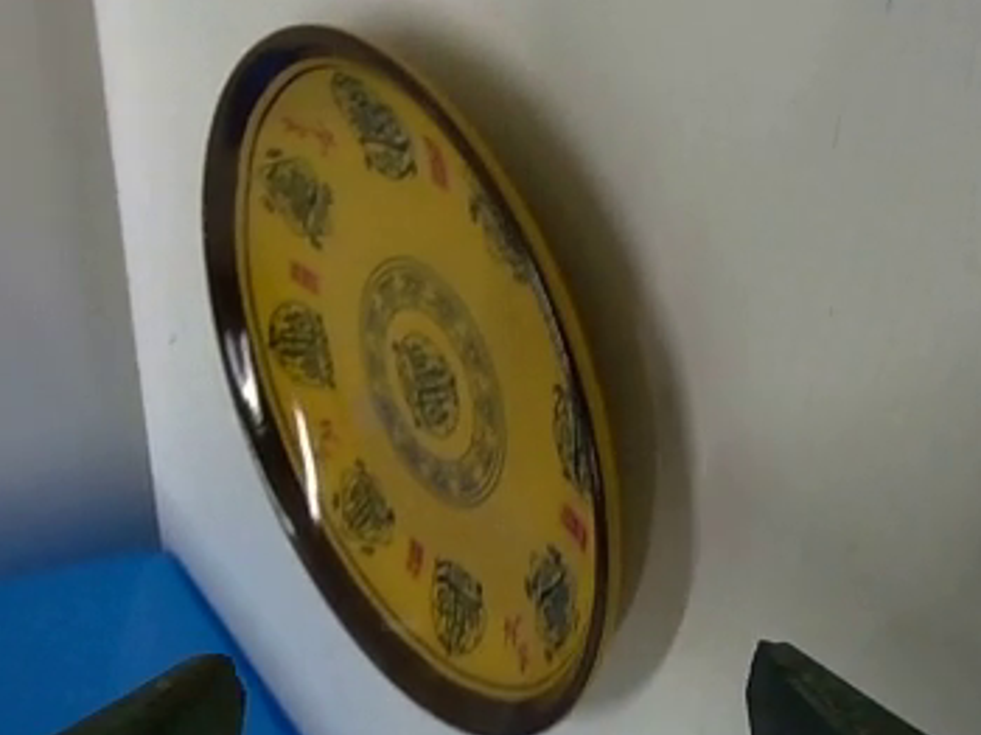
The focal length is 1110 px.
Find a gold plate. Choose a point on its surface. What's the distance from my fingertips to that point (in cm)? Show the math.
Where the fingertips would meet: pixel (493, 671), depth ≈ 14.9 cm
Gold plate: pixel (405, 352), depth ≈ 24.0 cm
Forward = object depth − fingertip depth = 24.0 − 14.9 = 9.1 cm
Right of the fingertips ≈ -2.2 cm
Down from the fingertips ≈ -5.7 cm
Straight-line distance = √(forward² + right² + down²) = √(9.1² + (-2.2)² + (-5.7)²) = 11.0 cm
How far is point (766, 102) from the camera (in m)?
0.150
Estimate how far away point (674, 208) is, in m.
0.170
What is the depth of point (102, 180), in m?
0.379
